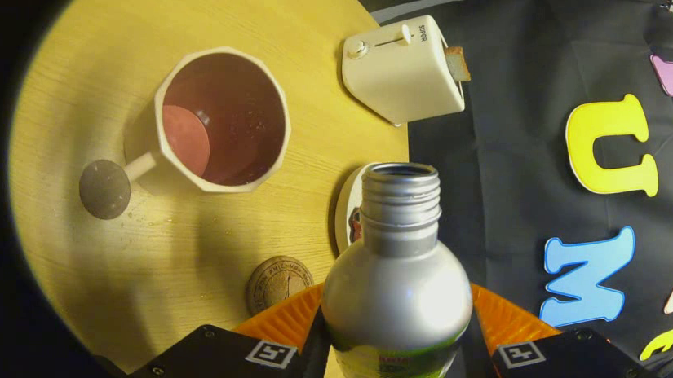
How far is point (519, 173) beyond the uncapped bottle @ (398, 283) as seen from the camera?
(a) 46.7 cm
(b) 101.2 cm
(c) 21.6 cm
(a)
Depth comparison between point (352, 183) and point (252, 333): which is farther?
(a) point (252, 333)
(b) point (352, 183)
(b)
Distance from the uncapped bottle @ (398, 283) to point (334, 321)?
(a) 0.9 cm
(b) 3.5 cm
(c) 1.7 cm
(b)
